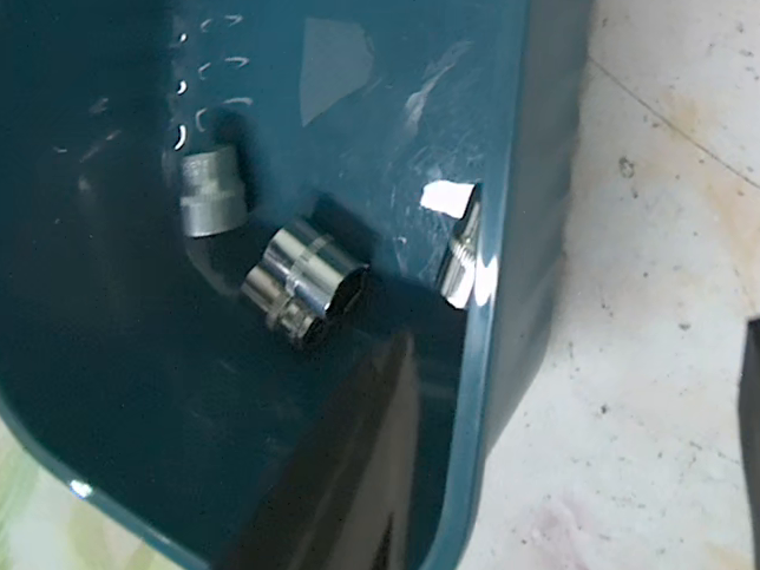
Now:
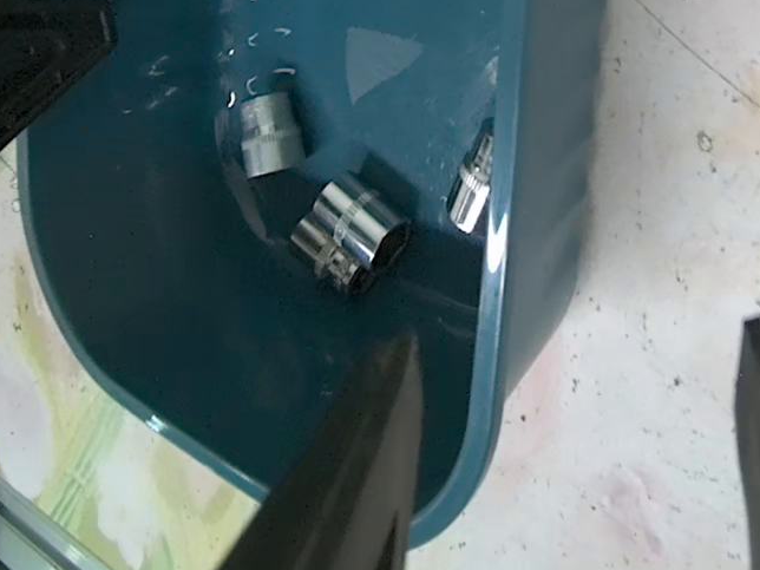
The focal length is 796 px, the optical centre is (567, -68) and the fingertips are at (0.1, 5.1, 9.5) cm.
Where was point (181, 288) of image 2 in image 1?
[122, 337]
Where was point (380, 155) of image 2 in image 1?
[334, 198]
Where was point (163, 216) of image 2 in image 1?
[108, 260]
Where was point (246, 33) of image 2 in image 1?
[196, 64]
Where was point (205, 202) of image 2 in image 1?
[152, 247]
